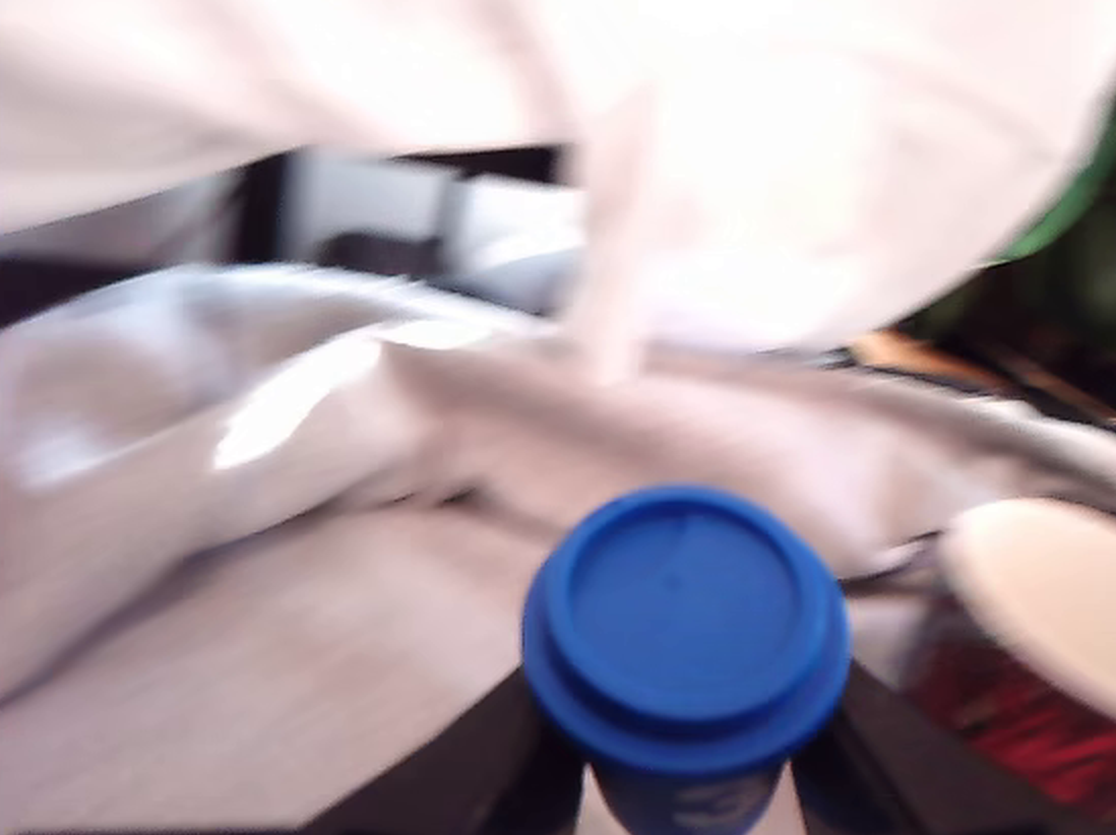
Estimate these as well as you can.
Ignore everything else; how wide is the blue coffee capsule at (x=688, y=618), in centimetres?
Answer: 3.2 centimetres
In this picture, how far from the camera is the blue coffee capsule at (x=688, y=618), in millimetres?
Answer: 95 millimetres
